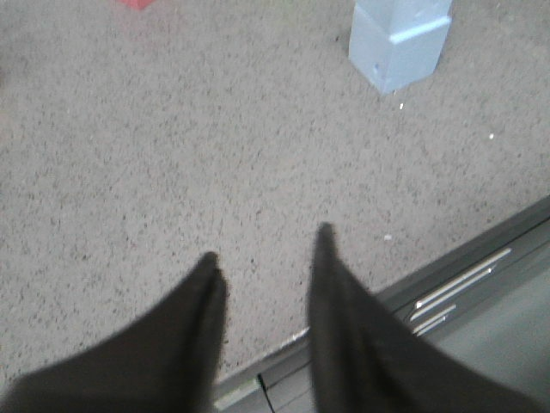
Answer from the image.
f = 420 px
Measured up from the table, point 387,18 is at 7.6 centimeters.
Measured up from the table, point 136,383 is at 23.1 centimeters.
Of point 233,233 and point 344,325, point 344,325 is higher.
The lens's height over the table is 29.6 centimeters.
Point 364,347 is 19.7 centimeters above the table.
